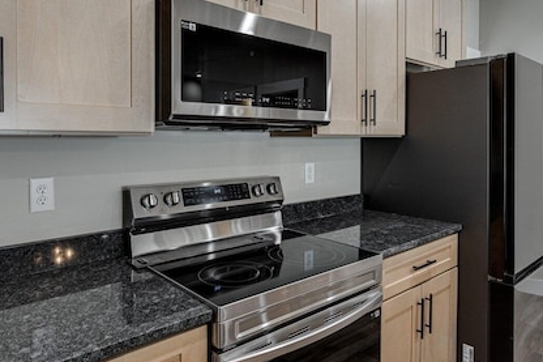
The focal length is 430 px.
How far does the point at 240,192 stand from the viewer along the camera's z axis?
6.12 ft

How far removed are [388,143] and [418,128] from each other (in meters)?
0.21

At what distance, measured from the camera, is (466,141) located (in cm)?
210

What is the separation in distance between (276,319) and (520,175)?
4.71 ft

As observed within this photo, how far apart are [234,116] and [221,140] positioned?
47 cm

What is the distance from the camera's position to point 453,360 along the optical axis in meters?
2.22

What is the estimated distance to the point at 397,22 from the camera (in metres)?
2.21

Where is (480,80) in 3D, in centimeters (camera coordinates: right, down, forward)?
(100, -48, 201)

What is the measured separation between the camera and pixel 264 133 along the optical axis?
2063 millimetres

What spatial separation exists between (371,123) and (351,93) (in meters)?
0.21

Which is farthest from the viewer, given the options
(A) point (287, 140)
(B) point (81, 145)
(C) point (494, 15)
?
(C) point (494, 15)

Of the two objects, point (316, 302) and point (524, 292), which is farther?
point (524, 292)

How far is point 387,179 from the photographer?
2488mm

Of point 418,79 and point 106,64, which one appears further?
point 418,79

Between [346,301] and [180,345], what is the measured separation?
634 mm

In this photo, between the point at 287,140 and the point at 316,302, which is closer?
the point at 316,302

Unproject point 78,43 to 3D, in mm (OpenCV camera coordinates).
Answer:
(-534, -382, 1174)

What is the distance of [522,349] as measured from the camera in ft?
6.96

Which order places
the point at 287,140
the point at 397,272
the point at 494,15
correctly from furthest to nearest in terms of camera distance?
1. the point at 494,15
2. the point at 287,140
3. the point at 397,272

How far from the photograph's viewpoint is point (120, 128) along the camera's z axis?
1275 mm

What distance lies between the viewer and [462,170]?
213 cm

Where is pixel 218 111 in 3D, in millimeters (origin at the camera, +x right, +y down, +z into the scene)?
(-173, -229, 1401)

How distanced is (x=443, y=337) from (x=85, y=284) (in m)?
1.65
